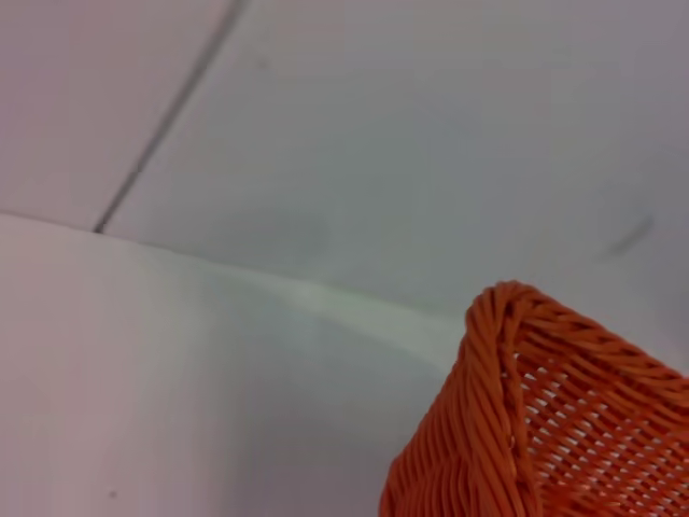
**Question:** depth of the surface at (419, 350) relative to the surface at (38, 289), how much more
Report lengths in cm.
**Answer:** Around 18.2 centimeters.

